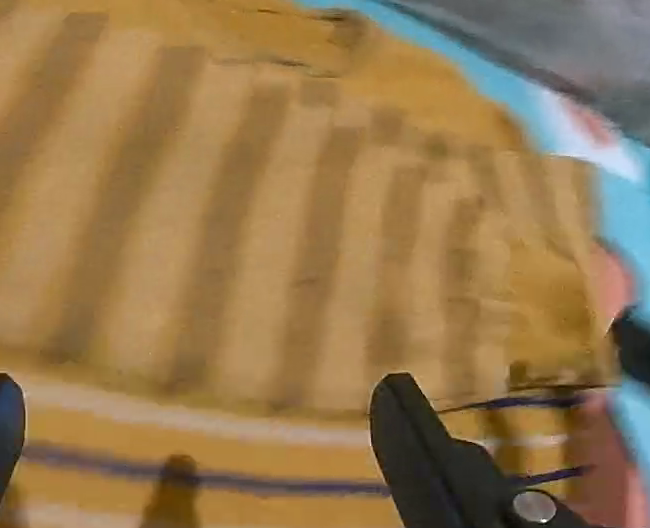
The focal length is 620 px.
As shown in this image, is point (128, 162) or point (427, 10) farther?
point (427, 10)

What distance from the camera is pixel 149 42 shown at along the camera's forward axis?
0.854 ft

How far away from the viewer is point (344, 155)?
30.3cm

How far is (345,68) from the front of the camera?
13.21 inches

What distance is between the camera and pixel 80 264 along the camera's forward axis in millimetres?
212

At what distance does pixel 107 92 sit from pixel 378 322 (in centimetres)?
15.7

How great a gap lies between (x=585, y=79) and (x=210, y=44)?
0.365m

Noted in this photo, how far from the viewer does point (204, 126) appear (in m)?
0.260

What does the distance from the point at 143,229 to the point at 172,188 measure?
2.3 centimetres

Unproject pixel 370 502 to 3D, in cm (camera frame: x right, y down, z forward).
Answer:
(2.3, 10.1, 25.0)

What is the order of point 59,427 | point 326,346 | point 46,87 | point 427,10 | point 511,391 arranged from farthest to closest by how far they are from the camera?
point 427,10, point 511,391, point 326,346, point 46,87, point 59,427

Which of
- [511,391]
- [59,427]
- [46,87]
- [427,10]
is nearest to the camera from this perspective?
[59,427]

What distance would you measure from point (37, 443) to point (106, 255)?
0.245ft

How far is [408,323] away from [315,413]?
6.7 centimetres

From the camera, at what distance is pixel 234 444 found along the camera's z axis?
0.226 meters

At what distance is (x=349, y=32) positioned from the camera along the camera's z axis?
346mm

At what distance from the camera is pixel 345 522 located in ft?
0.789

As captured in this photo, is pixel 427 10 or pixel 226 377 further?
pixel 427 10

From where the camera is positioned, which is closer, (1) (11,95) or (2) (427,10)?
(1) (11,95)

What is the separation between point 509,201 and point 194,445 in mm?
233

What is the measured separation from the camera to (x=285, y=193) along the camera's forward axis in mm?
275

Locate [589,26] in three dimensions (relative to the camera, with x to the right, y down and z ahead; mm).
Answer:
(214, -176, 426)

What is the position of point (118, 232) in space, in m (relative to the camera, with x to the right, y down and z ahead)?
(-0.078, -0.012, 0.224)
